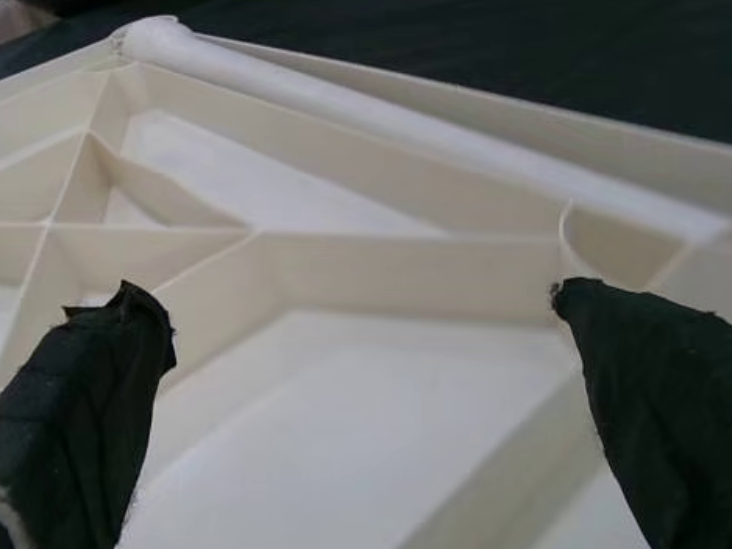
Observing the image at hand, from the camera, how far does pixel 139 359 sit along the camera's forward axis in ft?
0.28

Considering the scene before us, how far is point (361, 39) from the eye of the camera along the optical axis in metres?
0.47

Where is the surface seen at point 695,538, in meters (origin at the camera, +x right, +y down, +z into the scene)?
(0.036, 0.029, 0.074)

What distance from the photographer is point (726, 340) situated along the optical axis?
7.6cm

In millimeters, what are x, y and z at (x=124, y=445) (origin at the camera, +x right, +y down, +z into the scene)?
(-30, 21, 79)

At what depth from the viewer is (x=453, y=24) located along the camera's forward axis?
0.46 m

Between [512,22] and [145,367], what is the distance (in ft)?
1.40

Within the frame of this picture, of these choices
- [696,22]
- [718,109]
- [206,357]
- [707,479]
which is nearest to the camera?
[707,479]

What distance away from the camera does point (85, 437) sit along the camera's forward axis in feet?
0.23

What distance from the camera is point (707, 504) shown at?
0.236 ft

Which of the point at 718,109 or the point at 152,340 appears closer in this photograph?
the point at 152,340

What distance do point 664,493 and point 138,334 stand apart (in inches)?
2.73

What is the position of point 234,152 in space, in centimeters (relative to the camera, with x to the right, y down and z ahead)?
(-6.8, -6.3, 32.5)

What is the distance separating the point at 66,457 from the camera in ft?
0.21

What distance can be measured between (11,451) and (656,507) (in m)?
0.07

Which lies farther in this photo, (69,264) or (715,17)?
(715,17)

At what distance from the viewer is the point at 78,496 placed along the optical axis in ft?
0.22

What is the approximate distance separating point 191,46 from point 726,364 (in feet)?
1.21

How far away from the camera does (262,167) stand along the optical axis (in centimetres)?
30.5

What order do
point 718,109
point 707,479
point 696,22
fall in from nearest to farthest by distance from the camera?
1. point 707,479
2. point 718,109
3. point 696,22

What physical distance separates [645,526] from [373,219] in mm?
178
